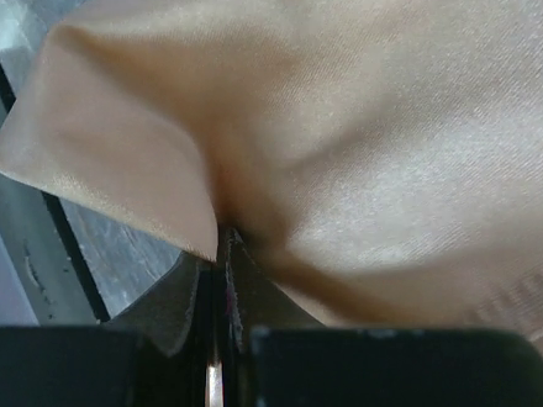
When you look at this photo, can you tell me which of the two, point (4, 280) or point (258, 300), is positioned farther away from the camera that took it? Point (4, 280)
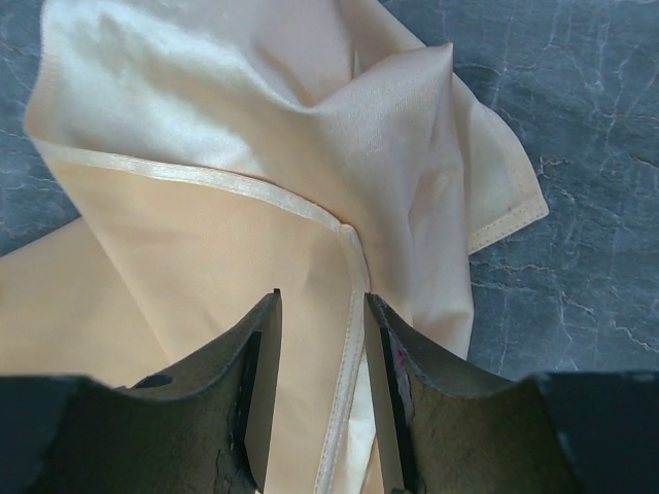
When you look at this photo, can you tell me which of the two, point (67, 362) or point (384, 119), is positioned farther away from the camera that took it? Point (67, 362)
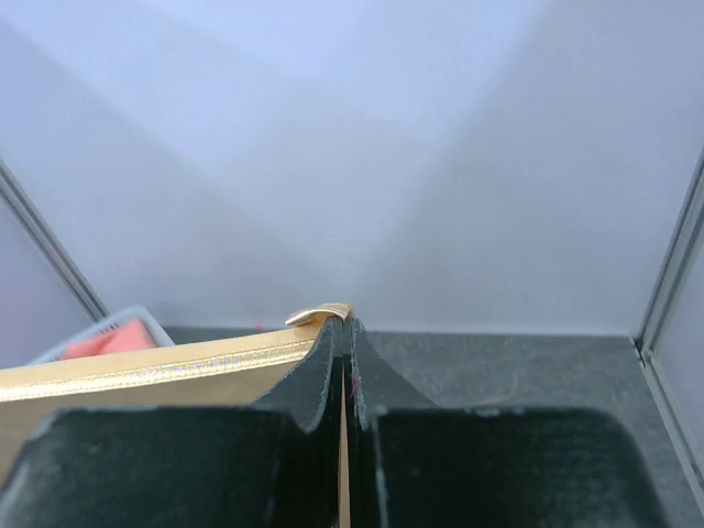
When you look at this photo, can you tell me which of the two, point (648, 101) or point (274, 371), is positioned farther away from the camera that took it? Point (648, 101)
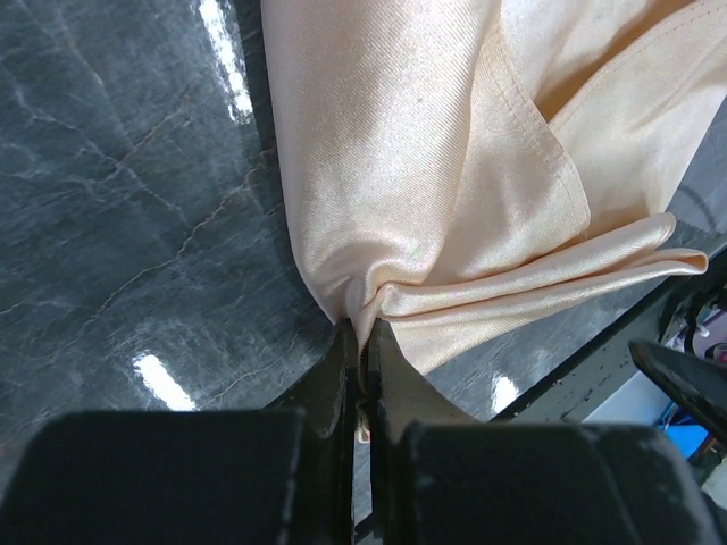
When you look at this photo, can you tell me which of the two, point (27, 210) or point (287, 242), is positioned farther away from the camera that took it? Point (287, 242)
